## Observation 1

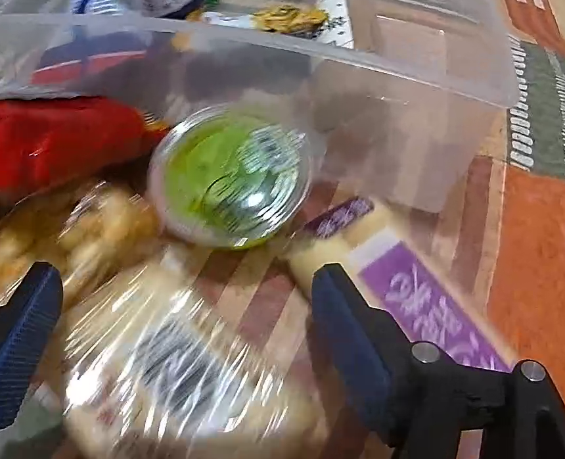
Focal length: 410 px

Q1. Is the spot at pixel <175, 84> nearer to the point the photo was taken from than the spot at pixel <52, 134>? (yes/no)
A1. No

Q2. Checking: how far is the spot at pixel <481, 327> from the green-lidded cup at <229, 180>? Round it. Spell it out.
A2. Ten centimetres

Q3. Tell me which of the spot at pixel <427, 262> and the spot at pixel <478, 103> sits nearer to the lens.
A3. The spot at pixel <478, 103>

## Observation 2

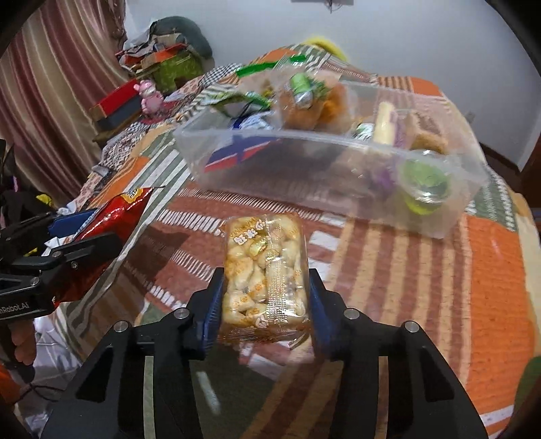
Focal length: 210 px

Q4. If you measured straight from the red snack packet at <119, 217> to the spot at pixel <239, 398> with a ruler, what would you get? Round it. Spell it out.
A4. Thirteen centimetres

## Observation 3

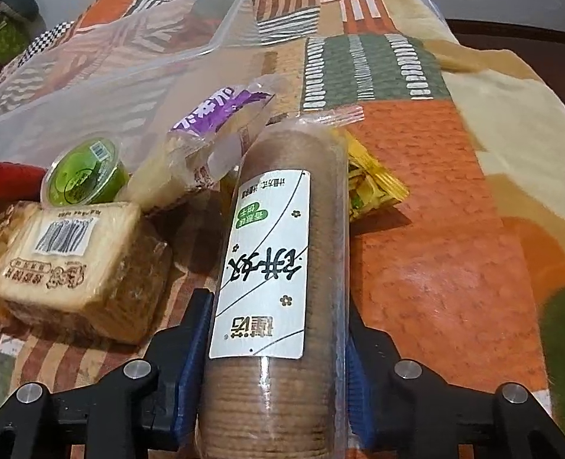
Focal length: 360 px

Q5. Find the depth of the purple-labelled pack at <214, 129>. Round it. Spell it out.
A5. Twelve centimetres

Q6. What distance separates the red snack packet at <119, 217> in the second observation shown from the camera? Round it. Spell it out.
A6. Eleven centimetres

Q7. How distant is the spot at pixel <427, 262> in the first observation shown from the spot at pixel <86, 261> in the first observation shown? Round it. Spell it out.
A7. Twelve centimetres

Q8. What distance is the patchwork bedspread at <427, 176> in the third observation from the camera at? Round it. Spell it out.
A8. Eighteen centimetres

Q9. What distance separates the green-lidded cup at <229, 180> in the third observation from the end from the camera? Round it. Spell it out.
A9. Thirteen centimetres

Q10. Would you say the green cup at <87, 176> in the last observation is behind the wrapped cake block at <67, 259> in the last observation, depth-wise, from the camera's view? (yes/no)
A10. Yes

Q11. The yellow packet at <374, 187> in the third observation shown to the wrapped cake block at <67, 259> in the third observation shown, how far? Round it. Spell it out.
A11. Thirteen centimetres

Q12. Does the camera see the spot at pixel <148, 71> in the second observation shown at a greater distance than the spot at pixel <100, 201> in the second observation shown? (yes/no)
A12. Yes

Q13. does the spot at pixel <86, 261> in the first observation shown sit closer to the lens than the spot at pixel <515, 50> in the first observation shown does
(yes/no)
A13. Yes

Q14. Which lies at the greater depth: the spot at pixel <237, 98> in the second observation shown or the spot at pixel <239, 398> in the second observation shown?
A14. The spot at pixel <237, 98> in the second observation shown

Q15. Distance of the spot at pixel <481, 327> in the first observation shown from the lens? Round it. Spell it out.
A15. Twelve centimetres

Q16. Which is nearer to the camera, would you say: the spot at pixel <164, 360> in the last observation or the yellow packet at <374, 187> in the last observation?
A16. The spot at pixel <164, 360> in the last observation

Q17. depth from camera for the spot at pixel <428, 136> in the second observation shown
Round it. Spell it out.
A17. Thirteen centimetres

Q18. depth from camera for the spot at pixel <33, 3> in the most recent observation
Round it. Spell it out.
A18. One hundred twenty centimetres

